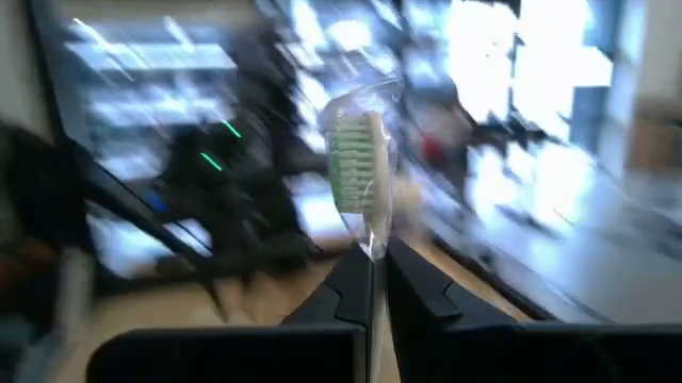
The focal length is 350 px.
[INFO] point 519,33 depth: 372 cm
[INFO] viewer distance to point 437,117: 324 cm
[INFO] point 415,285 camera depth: 7 cm
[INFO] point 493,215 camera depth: 358 cm
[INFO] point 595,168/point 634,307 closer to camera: Point 634,307
